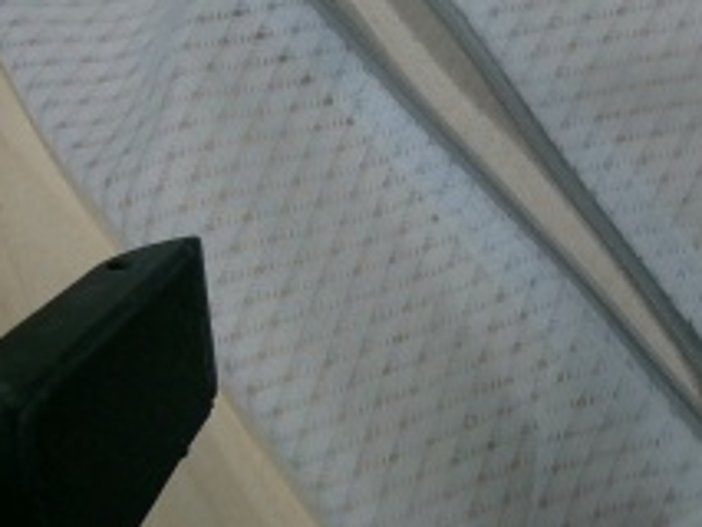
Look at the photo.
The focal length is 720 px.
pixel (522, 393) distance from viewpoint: 5.8 inches
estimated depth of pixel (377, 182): 6.4 inches
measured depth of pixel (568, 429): 5.7 inches
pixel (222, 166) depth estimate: 6.7 inches
